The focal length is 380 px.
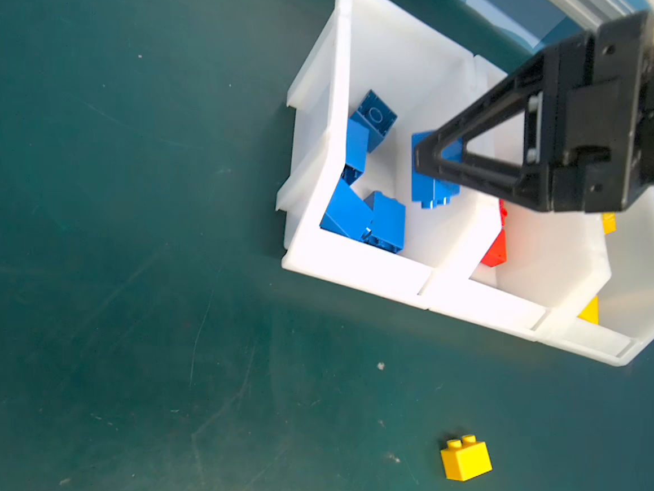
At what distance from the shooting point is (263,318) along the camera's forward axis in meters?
0.242

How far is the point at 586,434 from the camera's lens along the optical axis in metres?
0.373

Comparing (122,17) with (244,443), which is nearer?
(244,443)

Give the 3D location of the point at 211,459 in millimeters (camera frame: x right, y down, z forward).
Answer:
(-66, 113, 197)

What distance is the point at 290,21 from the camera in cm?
34.8

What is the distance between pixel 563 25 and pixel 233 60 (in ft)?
1.498

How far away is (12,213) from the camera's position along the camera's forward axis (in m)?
0.186

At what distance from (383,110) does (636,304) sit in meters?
0.288

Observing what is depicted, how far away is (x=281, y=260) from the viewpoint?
0.264 metres

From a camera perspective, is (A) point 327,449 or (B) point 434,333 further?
(B) point 434,333

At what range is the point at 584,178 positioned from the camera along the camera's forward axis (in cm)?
19.2

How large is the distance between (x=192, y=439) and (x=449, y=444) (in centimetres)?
19.1

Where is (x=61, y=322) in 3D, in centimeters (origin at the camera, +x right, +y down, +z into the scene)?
(-14.2, 3.8, 18.1)

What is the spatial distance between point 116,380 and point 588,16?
1.997ft

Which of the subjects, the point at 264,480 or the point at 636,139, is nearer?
the point at 636,139

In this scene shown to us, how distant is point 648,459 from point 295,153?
0.450m

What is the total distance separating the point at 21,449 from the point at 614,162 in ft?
0.956

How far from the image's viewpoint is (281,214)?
0.908ft

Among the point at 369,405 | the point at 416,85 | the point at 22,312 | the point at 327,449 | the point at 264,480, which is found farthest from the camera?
the point at 416,85

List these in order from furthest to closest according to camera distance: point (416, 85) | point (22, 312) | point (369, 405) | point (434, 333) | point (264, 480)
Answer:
1. point (416, 85)
2. point (434, 333)
3. point (369, 405)
4. point (264, 480)
5. point (22, 312)

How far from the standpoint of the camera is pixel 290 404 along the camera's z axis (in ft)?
0.762

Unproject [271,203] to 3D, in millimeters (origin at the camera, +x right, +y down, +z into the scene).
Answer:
(-42, -27, 276)

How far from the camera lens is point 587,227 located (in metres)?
0.327
